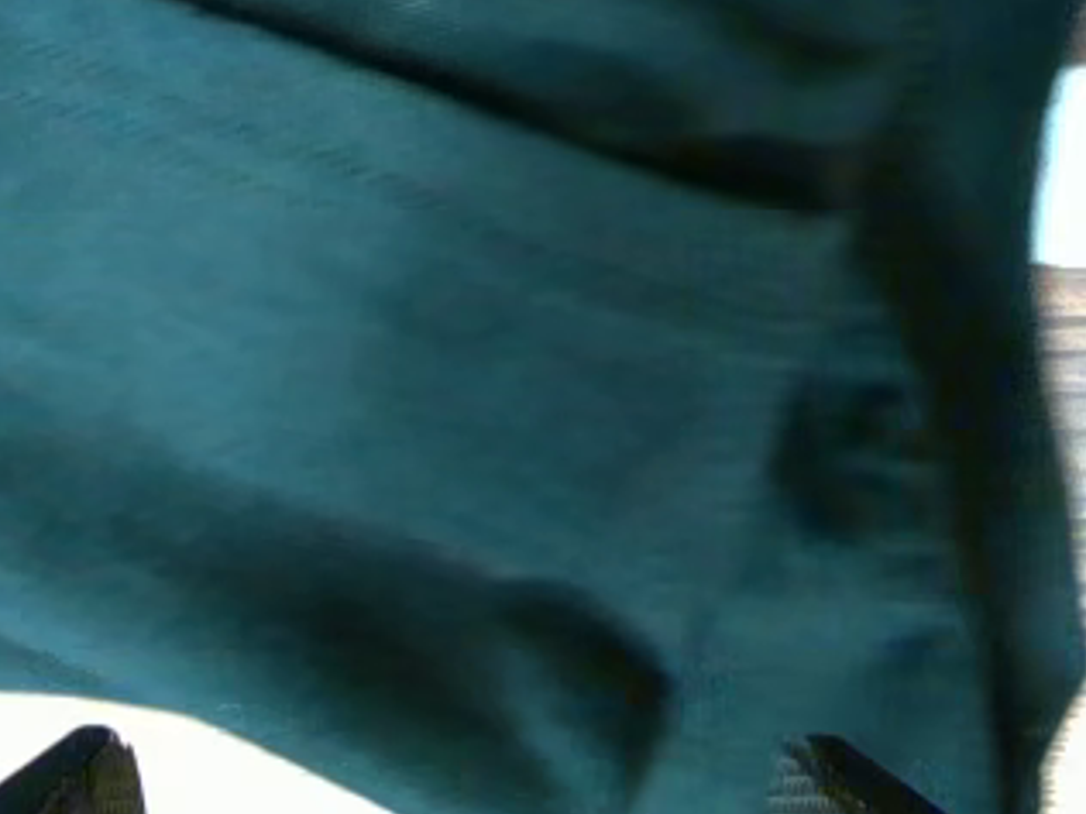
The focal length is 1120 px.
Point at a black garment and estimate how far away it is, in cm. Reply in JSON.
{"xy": [190, 238], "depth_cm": 16.7}
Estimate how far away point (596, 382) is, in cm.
16.0
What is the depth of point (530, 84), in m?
0.15
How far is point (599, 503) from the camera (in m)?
0.17
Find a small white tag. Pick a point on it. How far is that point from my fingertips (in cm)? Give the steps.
Where the fingertips would meet: pixel (448, 792), depth ≈ 9.5 cm
Small white tag: pixel (1084, 108), depth ≈ 13.6 cm
Forward = object depth - fingertip depth = 13.6 - 9.5 = 4.1 cm
Right of the fingertips ≈ 7.8 cm
Down from the fingertips ≈ -6.9 cm
Total distance = √(forward² + right² + down²) = √(4.1² + 7.8² + (-6.9)²) = 11.2 cm
